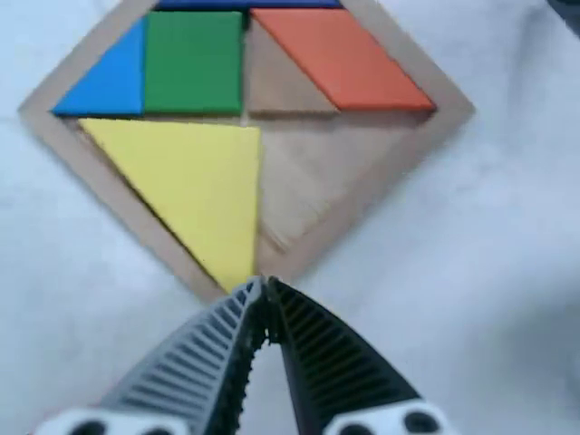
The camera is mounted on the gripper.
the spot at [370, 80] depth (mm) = 149
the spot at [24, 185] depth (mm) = 167
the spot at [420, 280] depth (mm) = 164
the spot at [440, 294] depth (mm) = 164
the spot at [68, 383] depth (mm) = 173
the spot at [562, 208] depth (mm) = 160
